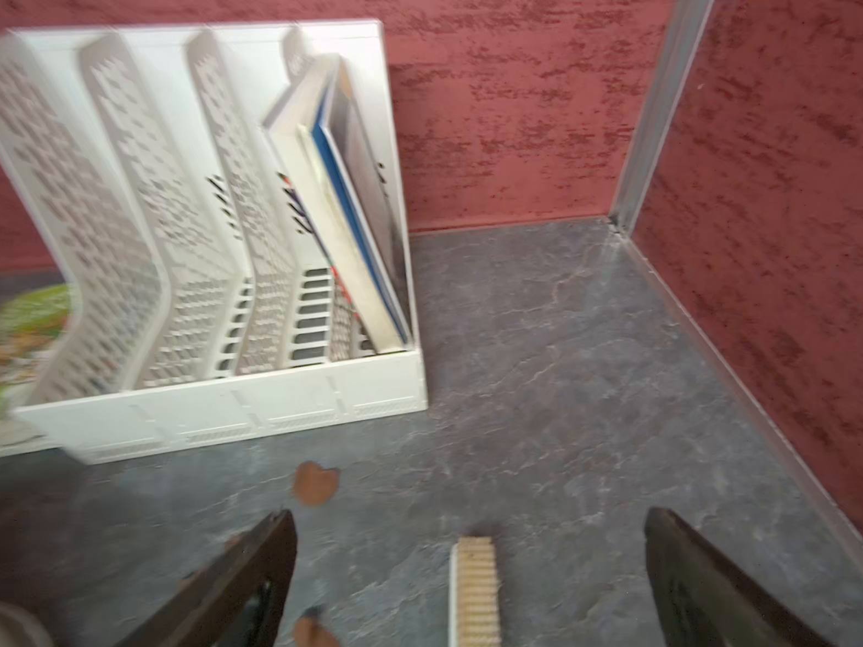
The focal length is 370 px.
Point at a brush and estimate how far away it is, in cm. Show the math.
Location: (474, 593)
Edges: (448, 597), (498, 597)
Apparent span = 498 - 448 = 50 px
Real span ≈ 3.6 cm
Distance from the camera = focal length * real span / apparent span = 370 * 3.6 / 50 = 26.6 cm
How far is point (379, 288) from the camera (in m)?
0.374
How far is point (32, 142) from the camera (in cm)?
32.8
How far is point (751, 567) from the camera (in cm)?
30.1
